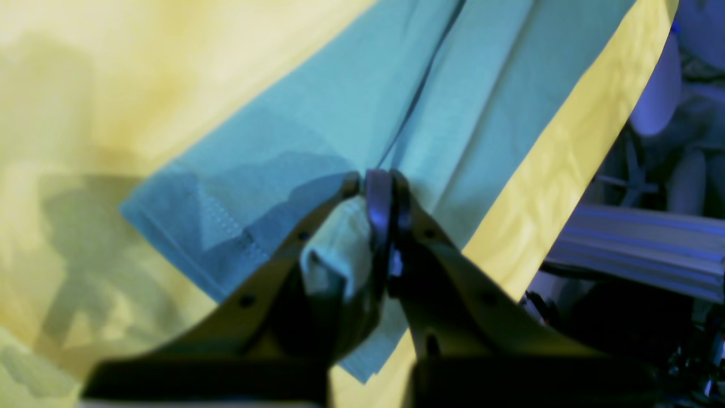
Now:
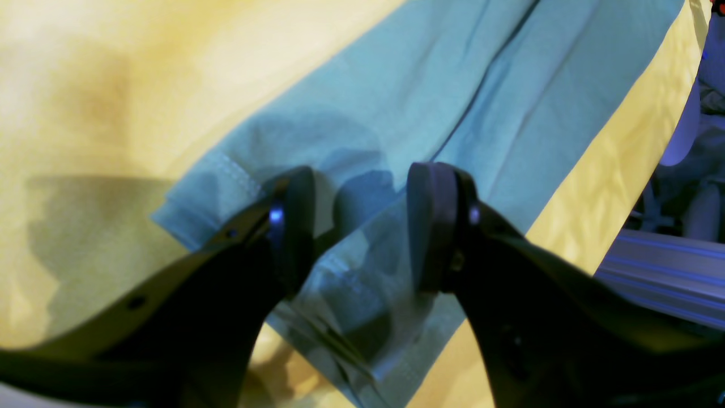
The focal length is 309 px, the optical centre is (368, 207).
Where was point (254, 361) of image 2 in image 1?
hidden
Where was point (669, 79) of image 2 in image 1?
[626, 63]
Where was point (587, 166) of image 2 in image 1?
[540, 154]
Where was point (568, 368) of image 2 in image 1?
on the gripper
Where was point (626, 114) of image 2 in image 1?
[579, 102]
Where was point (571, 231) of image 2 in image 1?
[527, 212]
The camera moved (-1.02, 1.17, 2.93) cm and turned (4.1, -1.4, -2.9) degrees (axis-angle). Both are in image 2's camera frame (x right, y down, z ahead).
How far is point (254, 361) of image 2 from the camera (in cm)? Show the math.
Match in image 1: hidden, so can't triangulate
Depth by eye ≈ 12.1 cm
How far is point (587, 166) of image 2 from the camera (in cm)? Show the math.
Match in image 1: (540, 154)
Lens distortion: small
With the camera's turn undone = (540, 154) rotated by (-4.1, 1.4, 2.9) degrees = (550, 185)
Shift in x = 550 - 587 = -37 px
Pixels from centre = 550 - 368 = 182 px
Depth = (focal length × move right - pixels from centre × move ahead) / shift = (309 × (-1.02) - 182 × 2.93) / (-37) = (-315.18 - 533.26) / (-37) = -848.44 / (-37) = 22.9 cm
